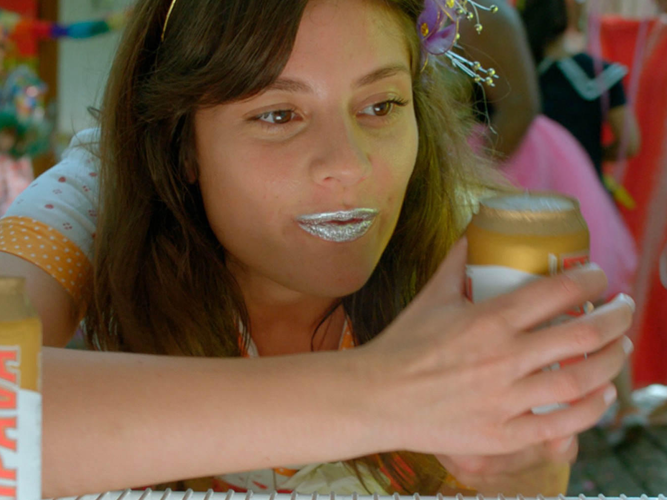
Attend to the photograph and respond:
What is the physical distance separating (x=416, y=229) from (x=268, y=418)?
0.66 meters

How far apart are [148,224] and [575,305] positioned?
26.5 inches

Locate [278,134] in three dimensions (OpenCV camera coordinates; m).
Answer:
(-0.06, -0.13, 0.89)

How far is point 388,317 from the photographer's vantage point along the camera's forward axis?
1.11 m

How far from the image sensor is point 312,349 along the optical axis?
1.11m

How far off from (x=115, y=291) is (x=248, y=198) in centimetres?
21

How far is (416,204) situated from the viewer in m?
1.17

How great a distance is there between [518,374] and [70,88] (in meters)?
2.61

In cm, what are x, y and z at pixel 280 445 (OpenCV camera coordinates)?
(-4, 13, 53)

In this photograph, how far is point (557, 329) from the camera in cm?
50

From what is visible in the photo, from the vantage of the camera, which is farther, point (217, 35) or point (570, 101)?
point (570, 101)

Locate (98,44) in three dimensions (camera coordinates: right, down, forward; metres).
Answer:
(-0.85, -0.75, 2.81)

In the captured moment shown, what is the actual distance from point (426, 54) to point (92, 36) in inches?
78.9

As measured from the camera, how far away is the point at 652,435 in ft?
9.59

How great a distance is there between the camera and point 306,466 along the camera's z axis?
0.96 metres

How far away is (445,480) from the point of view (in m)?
0.95

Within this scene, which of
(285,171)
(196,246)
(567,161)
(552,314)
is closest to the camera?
(552,314)

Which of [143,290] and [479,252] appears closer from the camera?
[479,252]

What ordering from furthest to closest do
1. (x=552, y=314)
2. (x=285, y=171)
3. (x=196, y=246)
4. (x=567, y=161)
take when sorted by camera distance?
1. (x=567, y=161)
2. (x=196, y=246)
3. (x=285, y=171)
4. (x=552, y=314)

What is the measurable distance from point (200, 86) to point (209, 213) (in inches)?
7.0

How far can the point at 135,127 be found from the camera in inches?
40.9

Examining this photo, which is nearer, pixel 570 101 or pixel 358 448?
pixel 358 448

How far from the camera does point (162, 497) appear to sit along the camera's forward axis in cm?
64
